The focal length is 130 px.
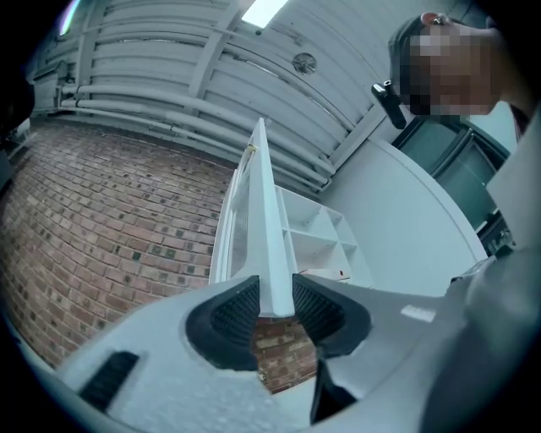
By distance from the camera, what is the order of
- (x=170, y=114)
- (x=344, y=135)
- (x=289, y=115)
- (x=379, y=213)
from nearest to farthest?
1. (x=170, y=114)
2. (x=379, y=213)
3. (x=289, y=115)
4. (x=344, y=135)

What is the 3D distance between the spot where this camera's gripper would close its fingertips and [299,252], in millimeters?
738

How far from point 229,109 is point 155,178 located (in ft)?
3.457

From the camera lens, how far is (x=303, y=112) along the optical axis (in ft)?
3.984

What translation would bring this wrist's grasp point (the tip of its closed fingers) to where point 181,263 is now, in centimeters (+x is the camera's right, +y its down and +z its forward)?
(-44.7, 17.9, 40.7)

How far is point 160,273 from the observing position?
0.434m

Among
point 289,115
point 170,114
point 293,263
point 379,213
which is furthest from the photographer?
point 289,115

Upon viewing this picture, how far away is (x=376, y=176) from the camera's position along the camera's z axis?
1129 mm

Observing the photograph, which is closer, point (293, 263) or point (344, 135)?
point (293, 263)

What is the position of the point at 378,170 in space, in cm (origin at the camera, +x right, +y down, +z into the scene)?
(115.7, -49.3, 111.9)

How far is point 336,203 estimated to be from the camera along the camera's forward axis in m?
1.543

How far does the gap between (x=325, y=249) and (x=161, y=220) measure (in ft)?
3.304

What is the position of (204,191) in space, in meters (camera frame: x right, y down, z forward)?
(-0.492, -0.171, 0.846)

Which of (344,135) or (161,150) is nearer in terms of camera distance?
(161,150)

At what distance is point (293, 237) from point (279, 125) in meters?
1.359

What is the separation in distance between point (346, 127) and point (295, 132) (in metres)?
0.717

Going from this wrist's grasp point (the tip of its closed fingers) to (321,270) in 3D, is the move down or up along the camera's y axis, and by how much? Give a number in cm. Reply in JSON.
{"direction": "down", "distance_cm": 19.8}

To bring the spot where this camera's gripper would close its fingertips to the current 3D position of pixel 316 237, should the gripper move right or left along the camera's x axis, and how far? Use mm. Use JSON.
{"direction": "right", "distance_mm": 234}

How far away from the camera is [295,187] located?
64.28 inches

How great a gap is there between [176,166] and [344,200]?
1.770 m

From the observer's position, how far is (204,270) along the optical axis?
0.558m

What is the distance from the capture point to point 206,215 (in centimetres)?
75.1

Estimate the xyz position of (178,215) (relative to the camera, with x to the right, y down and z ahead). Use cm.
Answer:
(-54.6, 0.0, 64.6)

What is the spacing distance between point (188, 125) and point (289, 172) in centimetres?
114.7

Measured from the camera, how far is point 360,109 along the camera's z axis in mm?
1146

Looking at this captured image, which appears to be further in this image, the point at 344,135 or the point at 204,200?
the point at 344,135

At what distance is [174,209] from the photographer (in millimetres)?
649
